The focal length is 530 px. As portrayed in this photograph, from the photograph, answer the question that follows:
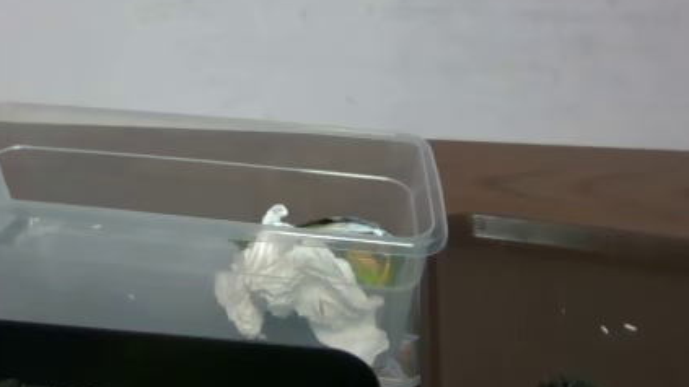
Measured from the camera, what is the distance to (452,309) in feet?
1.199

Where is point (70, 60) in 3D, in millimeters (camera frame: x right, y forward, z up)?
(-316, 583, 154)

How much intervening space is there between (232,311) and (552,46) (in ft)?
1.517

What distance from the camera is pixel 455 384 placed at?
1.012ft

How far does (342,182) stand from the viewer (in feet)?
1.242

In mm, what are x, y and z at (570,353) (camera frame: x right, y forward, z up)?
(139, 339, -100)

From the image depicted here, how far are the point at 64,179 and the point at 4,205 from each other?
150 mm

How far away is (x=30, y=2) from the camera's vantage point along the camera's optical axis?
1.817 feet

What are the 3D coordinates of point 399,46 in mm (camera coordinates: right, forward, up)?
(57, 582, 157)

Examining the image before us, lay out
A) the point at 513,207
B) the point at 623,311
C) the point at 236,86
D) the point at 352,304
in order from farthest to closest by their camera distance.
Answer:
the point at 236,86
the point at 513,207
the point at 623,311
the point at 352,304

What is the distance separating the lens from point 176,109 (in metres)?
0.610

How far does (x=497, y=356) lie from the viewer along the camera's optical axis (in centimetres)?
33.1

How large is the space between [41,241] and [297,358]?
6.14 inches

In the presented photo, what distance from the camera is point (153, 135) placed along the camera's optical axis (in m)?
0.385

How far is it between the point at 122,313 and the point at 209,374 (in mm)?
69

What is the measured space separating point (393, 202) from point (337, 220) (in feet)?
0.145

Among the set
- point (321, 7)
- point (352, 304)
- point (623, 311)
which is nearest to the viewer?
point (352, 304)

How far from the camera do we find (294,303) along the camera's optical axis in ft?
0.953

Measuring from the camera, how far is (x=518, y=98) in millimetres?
614

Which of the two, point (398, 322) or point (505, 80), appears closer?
point (398, 322)

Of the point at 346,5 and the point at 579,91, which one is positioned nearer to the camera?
the point at 346,5

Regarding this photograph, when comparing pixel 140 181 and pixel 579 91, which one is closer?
pixel 140 181

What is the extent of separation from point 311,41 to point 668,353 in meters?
0.421
